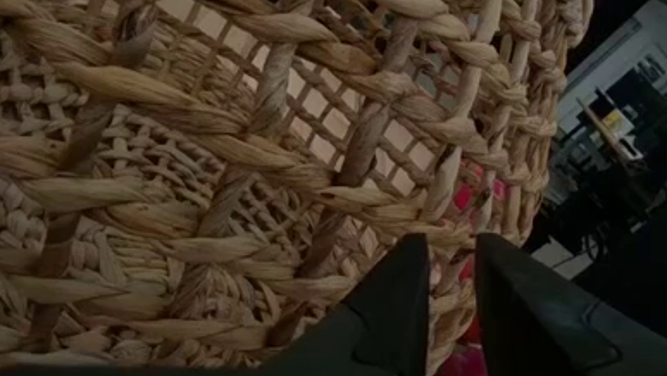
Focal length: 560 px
- point 135,90 further from lens than point 614,347
- Yes.
- Report the depth value at point 354,373. Reply in plain English.
- Depth: 0.058 m.
- Depth to point 574,349, please. Reply in plain English.
- That's 0.061 m.
- what is distance of point 305,345 to the camera
Reply in plain English.
- Close to 0.064 m.
- Could you tell me how far apart point 354,373 and point 305,345 really are? Reply in plain English.
- I'd say 0.008 m.
- How much is the distance from point 135,90 to point 614,347? Reply in plain English.
- The distance is about 0.072 m.
